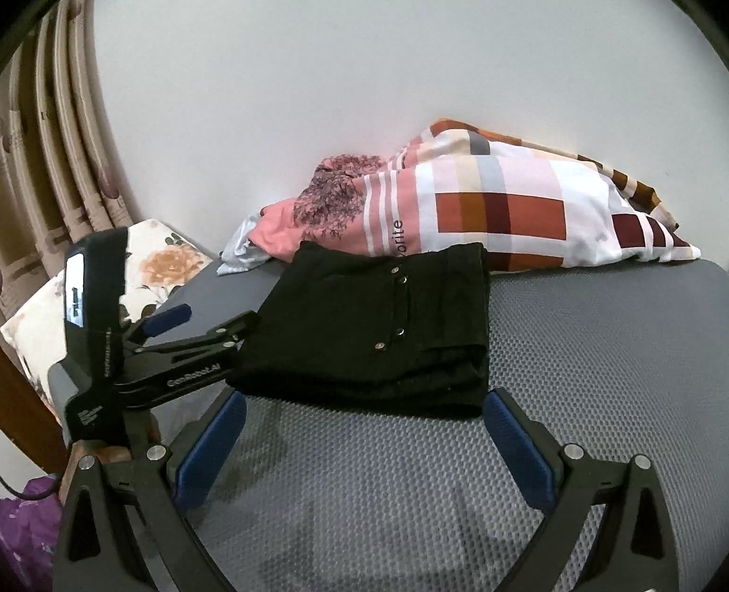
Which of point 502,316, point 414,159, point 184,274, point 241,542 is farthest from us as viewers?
point 184,274

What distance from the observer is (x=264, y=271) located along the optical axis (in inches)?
20.68

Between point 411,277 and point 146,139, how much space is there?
0.883 metres

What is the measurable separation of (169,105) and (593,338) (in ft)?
3.160

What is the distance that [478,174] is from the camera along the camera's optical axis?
316 mm

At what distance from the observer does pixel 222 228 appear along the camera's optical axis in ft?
2.324

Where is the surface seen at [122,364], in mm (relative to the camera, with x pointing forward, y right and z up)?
(121, -140, -38)

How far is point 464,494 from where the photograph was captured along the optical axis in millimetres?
159

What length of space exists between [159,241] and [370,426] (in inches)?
30.60

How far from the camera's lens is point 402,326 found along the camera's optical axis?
277 millimetres

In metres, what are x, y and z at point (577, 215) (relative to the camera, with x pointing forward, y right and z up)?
(0.284, 0.268, 0.105)

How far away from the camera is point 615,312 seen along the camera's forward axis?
242 mm

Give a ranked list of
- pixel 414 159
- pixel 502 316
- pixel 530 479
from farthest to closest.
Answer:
pixel 414 159 → pixel 502 316 → pixel 530 479

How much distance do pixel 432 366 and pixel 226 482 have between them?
0.211 m

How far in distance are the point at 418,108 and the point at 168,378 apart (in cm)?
49.9

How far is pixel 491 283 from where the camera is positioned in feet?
1.116

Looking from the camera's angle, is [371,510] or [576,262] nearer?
[371,510]

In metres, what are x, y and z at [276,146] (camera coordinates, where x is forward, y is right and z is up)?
(0.528, -0.181, 0.311)

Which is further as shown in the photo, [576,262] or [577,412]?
[576,262]

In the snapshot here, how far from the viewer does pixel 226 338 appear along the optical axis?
0.181 meters

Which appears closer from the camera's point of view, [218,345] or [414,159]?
[218,345]

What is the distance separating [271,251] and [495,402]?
44.9cm

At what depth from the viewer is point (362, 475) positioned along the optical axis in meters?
0.192
